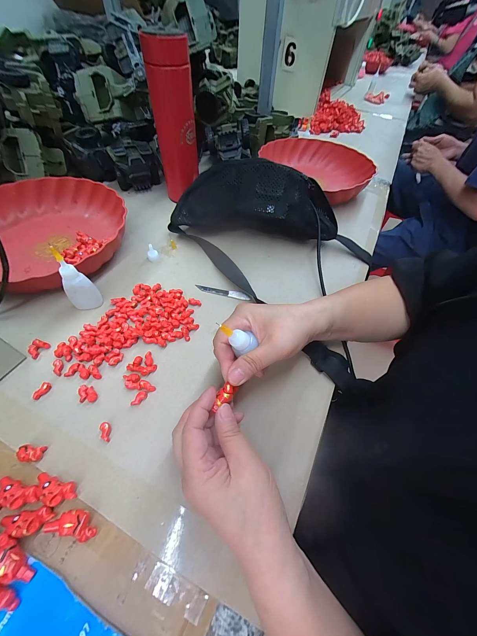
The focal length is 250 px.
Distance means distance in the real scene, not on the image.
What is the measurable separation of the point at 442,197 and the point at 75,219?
1.026 metres

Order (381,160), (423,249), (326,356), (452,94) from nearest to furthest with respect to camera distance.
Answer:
(326,356) < (423,249) < (381,160) < (452,94)

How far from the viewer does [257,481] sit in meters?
0.182

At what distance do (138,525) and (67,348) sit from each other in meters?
0.197

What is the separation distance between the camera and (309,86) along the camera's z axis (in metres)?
0.893

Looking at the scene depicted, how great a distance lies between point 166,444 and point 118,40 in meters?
0.683

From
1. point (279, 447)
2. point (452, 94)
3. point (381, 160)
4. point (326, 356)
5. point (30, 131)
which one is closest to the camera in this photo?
point (279, 447)

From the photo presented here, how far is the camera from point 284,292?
1.213 ft

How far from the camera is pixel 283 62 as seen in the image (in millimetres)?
795

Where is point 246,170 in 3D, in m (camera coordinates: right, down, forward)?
(0.012, -0.217, 0.367)

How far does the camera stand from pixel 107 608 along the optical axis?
178 mm

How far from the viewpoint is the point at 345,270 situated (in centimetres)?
41.5

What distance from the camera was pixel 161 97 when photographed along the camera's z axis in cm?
38.3

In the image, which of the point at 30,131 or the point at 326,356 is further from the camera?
the point at 30,131

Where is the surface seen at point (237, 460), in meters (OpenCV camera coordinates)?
(-0.001, 0.109, 0.189)

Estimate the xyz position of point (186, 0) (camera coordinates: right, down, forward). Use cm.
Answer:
(-9.5, -57.9, 45.7)

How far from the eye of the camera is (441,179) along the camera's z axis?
72.8cm

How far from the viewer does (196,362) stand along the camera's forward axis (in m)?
0.296

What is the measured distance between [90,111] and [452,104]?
4.446ft

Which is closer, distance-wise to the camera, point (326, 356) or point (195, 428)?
point (195, 428)

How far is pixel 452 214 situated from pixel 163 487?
0.993m

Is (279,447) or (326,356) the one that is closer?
(279,447)

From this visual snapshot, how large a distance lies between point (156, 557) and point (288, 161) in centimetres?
73.8
